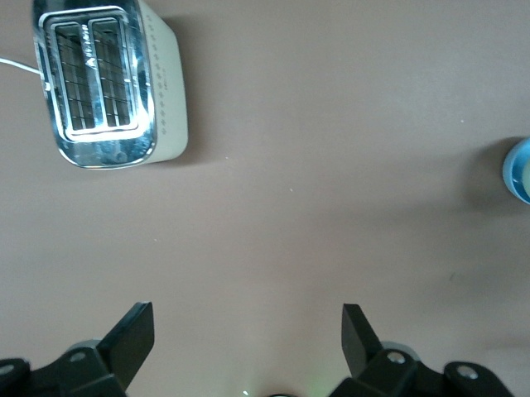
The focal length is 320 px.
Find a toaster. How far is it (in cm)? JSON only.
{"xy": [109, 58], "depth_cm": 46.3}
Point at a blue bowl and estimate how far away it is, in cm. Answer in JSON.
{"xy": [517, 157], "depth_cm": 55.1}
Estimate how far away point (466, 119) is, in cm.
58.8
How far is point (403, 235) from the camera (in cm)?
63.4
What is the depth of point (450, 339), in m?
0.668
